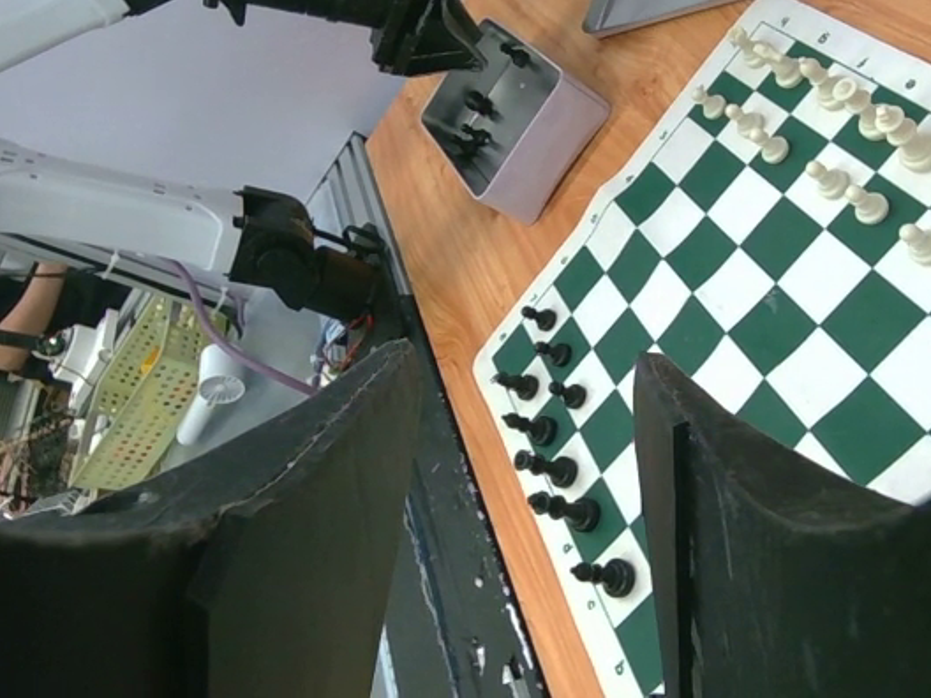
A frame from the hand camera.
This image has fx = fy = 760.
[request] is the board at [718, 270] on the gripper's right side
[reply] yes
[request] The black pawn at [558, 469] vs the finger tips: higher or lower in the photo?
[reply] lower
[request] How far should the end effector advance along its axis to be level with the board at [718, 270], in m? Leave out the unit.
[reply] 0.193
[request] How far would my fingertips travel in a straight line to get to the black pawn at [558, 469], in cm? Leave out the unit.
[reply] 31.6
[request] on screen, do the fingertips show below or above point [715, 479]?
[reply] above
